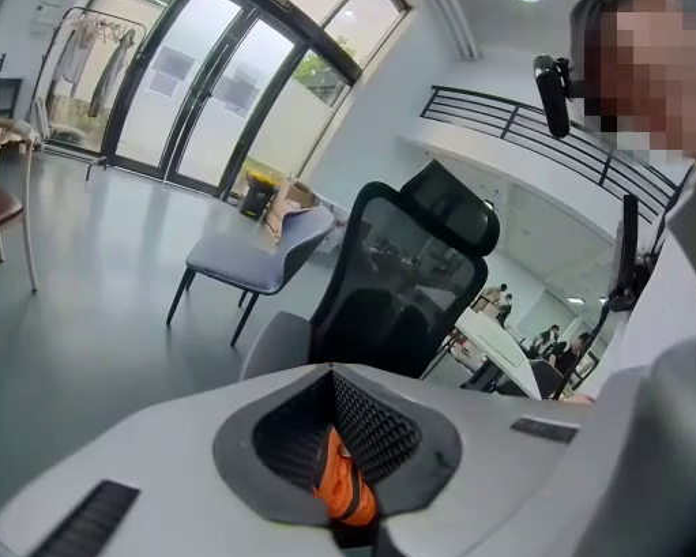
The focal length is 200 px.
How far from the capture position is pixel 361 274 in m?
0.57

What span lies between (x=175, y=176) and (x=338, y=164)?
2.26m

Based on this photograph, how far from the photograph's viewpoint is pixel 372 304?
1.939ft

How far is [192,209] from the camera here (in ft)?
5.82

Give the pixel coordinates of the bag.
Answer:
(343, 484)

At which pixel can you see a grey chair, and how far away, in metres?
[245,264], 0.870 metres

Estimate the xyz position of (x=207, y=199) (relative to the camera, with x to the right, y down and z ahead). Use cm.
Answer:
(-177.4, -97.8, 215.4)

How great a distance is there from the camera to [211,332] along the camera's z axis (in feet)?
3.09

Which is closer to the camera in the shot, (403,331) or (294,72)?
(403,331)

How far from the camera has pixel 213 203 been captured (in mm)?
2163

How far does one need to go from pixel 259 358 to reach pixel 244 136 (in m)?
2.84

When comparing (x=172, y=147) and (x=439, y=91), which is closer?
(x=172, y=147)

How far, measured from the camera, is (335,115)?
2454 millimetres

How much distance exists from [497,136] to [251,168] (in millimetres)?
3554

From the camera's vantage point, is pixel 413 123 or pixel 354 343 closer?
pixel 354 343

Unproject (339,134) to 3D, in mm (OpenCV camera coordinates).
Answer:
(-92, -2035, 2498)

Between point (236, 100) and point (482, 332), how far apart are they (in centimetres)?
312.5

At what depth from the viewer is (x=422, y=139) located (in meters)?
2.80

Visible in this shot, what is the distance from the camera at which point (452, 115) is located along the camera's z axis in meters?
2.61
